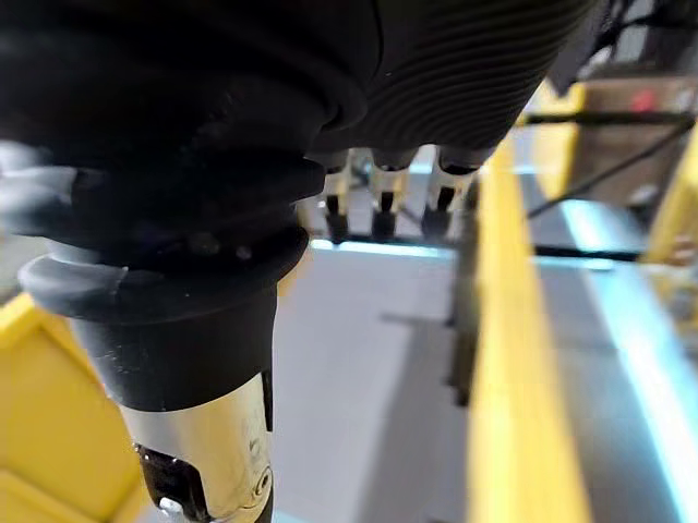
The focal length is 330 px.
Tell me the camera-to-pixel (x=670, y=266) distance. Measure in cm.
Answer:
78.4
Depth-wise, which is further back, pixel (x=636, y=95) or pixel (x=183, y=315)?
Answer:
pixel (x=636, y=95)
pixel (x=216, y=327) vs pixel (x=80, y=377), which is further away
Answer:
pixel (x=80, y=377)
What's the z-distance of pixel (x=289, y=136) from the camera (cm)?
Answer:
6.4
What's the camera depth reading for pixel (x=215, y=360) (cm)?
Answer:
8.0
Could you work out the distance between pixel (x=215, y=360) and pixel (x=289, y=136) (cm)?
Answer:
5.4
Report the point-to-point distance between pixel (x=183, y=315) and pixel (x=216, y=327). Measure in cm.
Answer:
1.2
